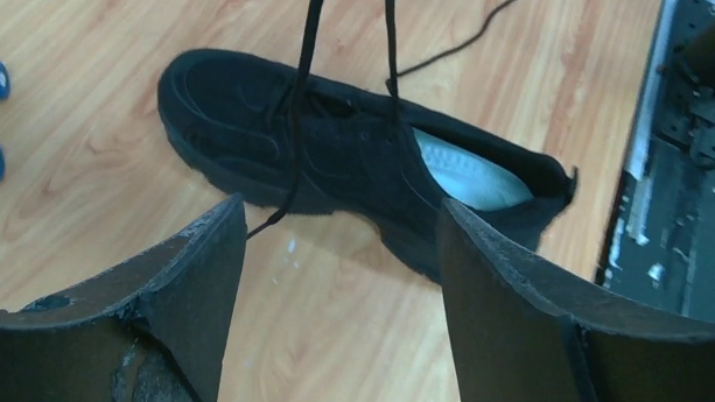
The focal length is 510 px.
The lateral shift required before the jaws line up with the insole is eight centimetres to the right.
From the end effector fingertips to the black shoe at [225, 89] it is twenty centimetres.
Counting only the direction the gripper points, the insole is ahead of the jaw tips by eleven centimetres.
